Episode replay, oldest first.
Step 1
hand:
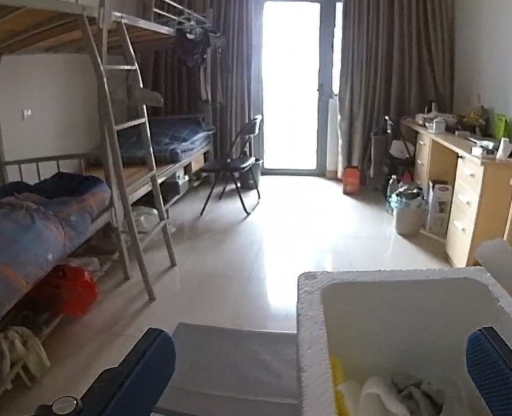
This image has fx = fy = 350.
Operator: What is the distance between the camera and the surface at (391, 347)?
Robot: about 26.5 cm
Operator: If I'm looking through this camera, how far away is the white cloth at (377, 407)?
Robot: about 17.4 cm
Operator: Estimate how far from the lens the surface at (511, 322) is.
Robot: about 19.4 cm
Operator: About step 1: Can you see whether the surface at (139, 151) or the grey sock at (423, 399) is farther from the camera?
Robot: the surface at (139, 151)
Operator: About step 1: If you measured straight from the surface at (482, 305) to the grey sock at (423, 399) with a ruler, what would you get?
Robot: about 9.2 cm
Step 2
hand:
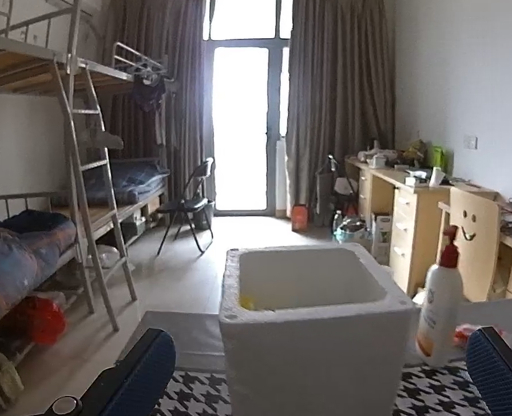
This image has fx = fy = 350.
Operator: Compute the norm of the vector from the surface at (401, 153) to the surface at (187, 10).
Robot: about 279.0 cm
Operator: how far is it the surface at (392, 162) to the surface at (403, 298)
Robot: about 281.3 cm
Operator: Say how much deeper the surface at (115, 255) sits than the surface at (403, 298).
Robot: about 202.3 cm
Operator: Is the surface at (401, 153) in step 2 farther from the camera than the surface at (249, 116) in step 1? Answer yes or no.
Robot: no
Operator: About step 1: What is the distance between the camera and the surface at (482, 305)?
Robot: about 23.7 cm
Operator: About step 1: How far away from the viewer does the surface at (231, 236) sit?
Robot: about 250.5 cm
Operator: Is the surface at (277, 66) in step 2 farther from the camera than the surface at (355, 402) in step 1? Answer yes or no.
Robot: yes
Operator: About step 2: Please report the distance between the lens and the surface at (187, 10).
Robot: about 349.3 cm
